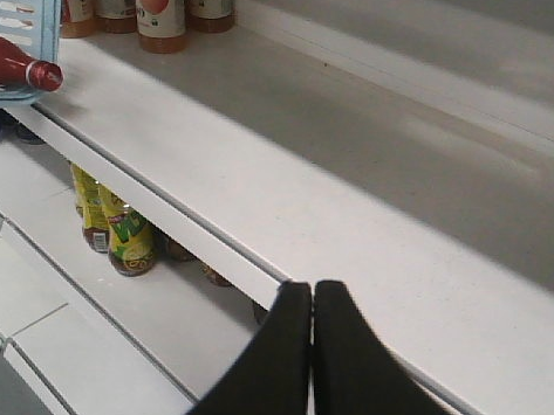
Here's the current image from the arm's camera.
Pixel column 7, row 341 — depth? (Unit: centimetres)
110
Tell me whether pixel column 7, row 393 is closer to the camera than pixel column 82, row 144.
no
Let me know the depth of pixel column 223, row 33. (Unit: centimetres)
85
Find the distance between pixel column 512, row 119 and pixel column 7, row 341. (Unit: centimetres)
95
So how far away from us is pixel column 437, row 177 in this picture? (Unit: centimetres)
58
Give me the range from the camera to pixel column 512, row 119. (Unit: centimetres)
62
